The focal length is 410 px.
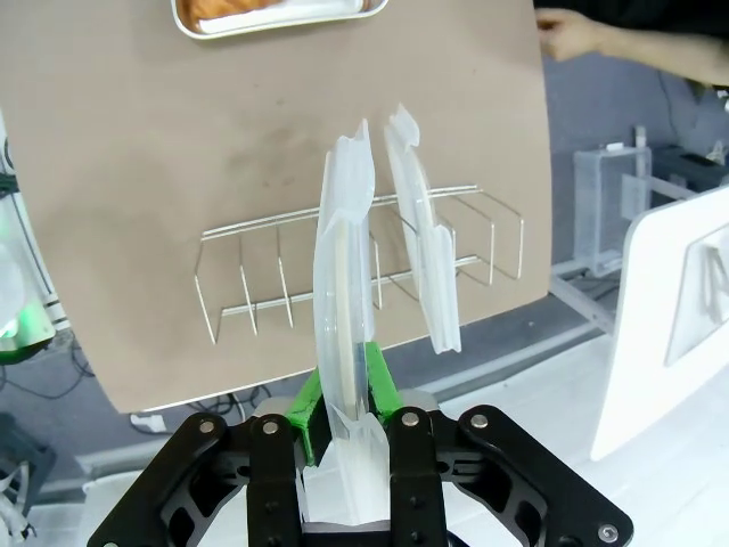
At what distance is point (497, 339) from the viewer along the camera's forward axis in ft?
5.702

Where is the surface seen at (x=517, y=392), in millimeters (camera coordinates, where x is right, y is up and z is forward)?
(662, -478, 1681)

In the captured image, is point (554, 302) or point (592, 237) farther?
point (554, 302)

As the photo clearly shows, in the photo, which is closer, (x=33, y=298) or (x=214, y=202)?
(x=214, y=202)

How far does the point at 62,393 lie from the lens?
1322 millimetres

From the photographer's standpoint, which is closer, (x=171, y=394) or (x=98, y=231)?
(x=98, y=231)

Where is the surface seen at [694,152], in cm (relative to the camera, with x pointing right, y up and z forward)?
(180.5, 71.6, 167.8)

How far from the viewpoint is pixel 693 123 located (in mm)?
1604

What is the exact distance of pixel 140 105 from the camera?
0.328 m

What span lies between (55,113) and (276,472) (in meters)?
0.414

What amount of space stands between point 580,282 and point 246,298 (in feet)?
5.706

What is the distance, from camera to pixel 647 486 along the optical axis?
1.068 m

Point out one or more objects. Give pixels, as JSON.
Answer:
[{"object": "wire rack", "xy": [252, 275]}, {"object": "clear lid", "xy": [343, 262]}]

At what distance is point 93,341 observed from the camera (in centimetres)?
40.0

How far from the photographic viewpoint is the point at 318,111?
37.7 centimetres

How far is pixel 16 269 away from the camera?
44.0 centimetres

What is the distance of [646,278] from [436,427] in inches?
27.20

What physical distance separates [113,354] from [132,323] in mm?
53
